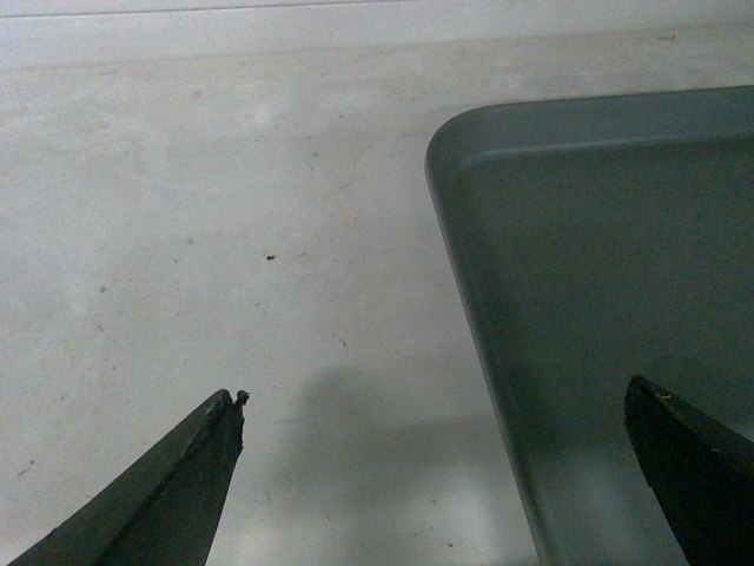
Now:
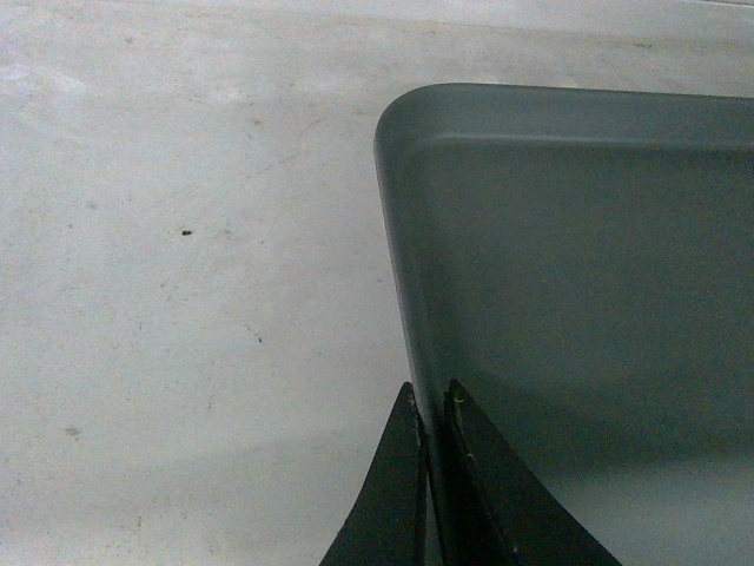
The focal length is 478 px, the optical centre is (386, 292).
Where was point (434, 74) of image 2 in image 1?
[467, 91]
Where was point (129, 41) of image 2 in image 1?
[197, 94]
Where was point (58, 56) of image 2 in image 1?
[142, 114]
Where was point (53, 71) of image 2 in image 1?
[140, 128]
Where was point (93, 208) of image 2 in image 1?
[191, 243]
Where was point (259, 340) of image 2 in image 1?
[344, 344]
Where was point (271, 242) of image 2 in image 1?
[342, 259]
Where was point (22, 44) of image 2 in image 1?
[113, 108]
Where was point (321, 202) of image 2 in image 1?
[381, 220]
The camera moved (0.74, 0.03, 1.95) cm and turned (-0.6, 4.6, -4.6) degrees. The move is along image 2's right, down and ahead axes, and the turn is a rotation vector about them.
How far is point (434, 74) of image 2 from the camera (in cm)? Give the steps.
In image 1: (467, 91)
Lens distortion: small
Without the rotation = (467, 91) rotated by (0.6, -4.6, 4.6) degrees = (444, 93)
Shift in y = 93 - 74 = 19 px
Pixels from centre = 93 - 292 = -199 px
Depth = (focal length * move down - pixels from centre * move ahead) / shift = (478 * 0.03 - (-199) * 1.95) / 19 = (14.34 - (-388.05)) / 19 = 402.39 / 19 = 21.2 cm
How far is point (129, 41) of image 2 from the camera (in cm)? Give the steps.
In image 1: (197, 94)
Lens distortion: small
Without the rotation = (197, 94) rotated by (0.6, -4.6, 4.6) degrees = (168, 64)
Shift in x = 168 - 129 = 39 px
Pixels from centre = 168 - 386 = -218 px
Depth = (focal length * move right - pixels from centre * move ahead) / shift = (478 * 0.74 - (-218) * 1.95) / 39 = (353.72 - (-425.1)) / 39 = 778.82 / 39 = 20.0 cm
